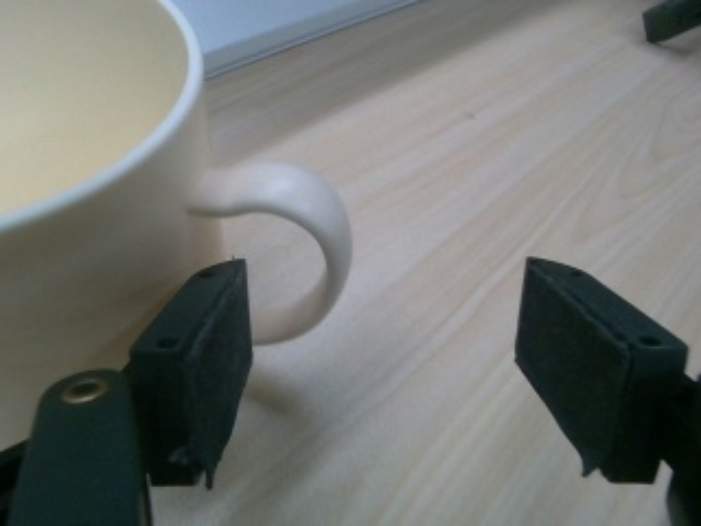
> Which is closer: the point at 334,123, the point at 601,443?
Of the point at 334,123 and the point at 601,443, the shallower in depth is the point at 601,443.
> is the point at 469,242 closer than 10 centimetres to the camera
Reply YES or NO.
NO
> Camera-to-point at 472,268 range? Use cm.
The z-distance from the camera to the point at 472,268 is 18.7 centimetres.
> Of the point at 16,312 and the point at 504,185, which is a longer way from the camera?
Of the pair the point at 16,312 and the point at 504,185, the one farther out is the point at 504,185.
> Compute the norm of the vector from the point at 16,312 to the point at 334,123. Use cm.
The Euclidean distance from the point at 16,312 to the point at 334,123 measures 17.3 centimetres.
